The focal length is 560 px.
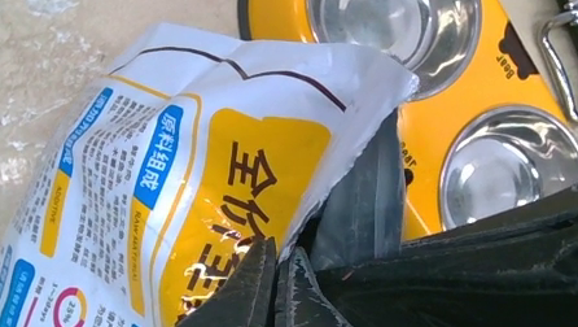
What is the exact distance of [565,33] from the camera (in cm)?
49.2

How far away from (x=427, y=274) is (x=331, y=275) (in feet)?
0.098

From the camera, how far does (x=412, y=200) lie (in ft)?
1.308

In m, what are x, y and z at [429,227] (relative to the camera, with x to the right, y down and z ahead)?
(0.102, 0.047, 0.401)

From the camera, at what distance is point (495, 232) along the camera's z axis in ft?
0.400

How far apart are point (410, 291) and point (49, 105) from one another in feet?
1.044

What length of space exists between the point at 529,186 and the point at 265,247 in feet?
1.242

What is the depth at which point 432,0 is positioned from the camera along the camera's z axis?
0.435m

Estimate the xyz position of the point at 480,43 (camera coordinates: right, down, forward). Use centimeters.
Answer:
(14.5, -9.1, 41.7)

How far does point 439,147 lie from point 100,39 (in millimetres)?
251

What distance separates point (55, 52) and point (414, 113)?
0.250 m

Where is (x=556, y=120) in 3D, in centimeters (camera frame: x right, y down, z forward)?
(21.1, -3.4, 42.9)

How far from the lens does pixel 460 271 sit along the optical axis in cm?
11.5

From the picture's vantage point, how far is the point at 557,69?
483mm

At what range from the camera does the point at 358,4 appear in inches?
16.63

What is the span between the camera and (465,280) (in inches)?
4.45

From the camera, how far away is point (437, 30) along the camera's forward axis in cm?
43.1

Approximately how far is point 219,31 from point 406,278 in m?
0.316
